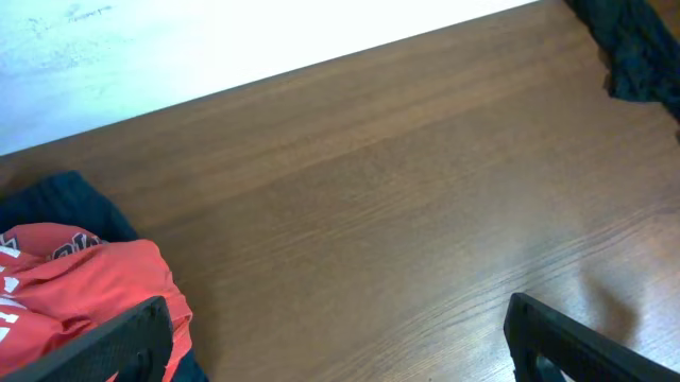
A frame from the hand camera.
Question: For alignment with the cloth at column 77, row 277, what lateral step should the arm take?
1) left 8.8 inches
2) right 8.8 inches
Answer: 1)

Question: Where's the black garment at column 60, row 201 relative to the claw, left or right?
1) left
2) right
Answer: 1)

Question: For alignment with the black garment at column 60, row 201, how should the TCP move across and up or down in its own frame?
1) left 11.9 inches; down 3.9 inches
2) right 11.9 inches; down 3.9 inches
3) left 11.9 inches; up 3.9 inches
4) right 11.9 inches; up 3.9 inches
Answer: 1)

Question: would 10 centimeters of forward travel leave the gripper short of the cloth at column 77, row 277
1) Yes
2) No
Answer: 1)

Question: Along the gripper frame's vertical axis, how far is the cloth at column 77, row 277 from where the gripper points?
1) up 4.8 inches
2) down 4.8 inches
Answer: 2)

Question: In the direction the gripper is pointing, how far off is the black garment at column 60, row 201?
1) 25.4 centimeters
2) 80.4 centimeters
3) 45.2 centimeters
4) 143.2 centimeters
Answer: 1)

